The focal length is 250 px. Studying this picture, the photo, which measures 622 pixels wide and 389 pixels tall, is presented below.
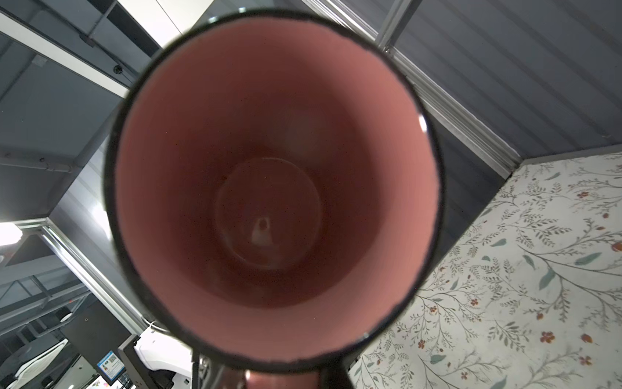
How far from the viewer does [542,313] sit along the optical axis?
0.397m

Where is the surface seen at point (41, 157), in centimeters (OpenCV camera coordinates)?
(-255.8, -32.8, 206.1)

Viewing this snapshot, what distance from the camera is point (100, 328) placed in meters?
0.721

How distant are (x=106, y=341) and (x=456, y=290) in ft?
3.257

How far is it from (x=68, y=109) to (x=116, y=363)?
2380mm

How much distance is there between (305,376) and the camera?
6.7 centimetres

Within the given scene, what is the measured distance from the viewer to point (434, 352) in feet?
1.603

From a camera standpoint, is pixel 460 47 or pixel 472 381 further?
pixel 460 47

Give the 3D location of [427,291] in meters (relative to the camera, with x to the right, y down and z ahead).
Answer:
(0.269, 0.212, 0.618)

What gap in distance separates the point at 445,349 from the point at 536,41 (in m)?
0.529

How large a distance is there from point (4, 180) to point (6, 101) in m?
0.670

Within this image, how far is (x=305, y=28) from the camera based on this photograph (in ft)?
0.212

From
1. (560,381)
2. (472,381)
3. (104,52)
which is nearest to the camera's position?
(560,381)

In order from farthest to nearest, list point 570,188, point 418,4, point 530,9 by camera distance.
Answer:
point 418,4 → point 570,188 → point 530,9

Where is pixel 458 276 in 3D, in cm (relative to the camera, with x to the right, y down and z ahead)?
(31.3, 16.5, 57.6)

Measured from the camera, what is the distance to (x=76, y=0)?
159.6 cm

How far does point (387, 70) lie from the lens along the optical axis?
0.064 m

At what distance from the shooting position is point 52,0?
1.508 meters

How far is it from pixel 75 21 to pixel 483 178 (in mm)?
2752

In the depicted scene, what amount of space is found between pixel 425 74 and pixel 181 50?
77.2cm

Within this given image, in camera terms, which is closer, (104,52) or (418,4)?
(418,4)

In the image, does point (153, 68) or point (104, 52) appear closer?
point (153, 68)

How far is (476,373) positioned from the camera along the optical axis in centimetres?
40.8
